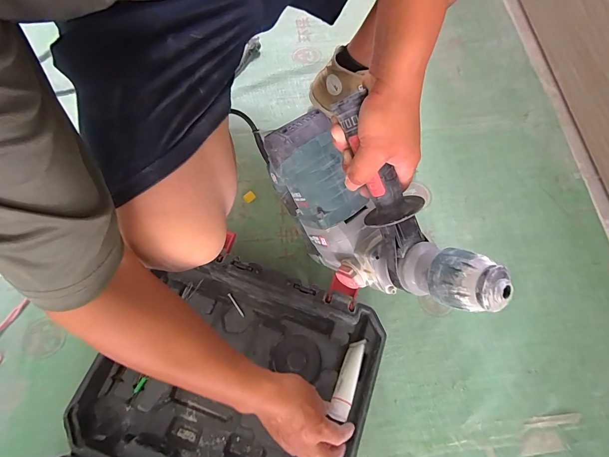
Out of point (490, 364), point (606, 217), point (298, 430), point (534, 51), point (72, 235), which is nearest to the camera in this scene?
point (72, 235)

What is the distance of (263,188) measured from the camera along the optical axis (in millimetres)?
642

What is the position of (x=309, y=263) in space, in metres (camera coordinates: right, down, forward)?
(0.010, 0.066, 0.605)

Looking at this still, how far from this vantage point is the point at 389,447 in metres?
0.504

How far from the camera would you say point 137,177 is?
0.302 m

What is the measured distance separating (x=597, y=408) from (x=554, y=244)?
11.39 inches

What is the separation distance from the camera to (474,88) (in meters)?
0.755

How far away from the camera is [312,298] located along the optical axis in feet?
1.688

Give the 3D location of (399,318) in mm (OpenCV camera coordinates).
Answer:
(173, 163, 575)

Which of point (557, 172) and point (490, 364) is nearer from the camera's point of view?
point (490, 364)

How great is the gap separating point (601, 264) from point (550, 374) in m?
0.247

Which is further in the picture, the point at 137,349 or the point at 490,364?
the point at 490,364

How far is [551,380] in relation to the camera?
543 mm

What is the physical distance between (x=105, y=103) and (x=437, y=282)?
37.3 centimetres

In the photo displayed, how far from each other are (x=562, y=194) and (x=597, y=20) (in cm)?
35.4

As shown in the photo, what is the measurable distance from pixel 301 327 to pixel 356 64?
1.551ft

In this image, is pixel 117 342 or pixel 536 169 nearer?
pixel 117 342

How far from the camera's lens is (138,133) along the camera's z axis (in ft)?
1.014

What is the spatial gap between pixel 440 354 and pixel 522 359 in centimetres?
14.4

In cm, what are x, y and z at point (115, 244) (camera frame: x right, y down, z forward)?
(-15.7, 1.3, 26.2)

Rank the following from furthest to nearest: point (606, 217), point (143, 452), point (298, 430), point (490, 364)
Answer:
point (606, 217)
point (490, 364)
point (143, 452)
point (298, 430)

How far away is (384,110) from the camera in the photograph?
27.4 centimetres

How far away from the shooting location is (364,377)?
49.4 cm
